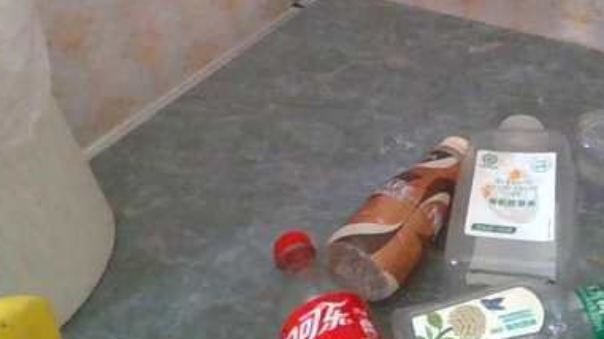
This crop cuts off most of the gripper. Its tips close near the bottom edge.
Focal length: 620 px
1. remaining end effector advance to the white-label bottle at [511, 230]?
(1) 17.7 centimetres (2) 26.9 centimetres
(2) 26.9 centimetres
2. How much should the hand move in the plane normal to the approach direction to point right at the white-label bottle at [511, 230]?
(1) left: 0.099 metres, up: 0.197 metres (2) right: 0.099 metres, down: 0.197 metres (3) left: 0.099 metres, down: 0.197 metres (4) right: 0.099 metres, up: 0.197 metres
(2) right: 0.099 metres, down: 0.197 metres
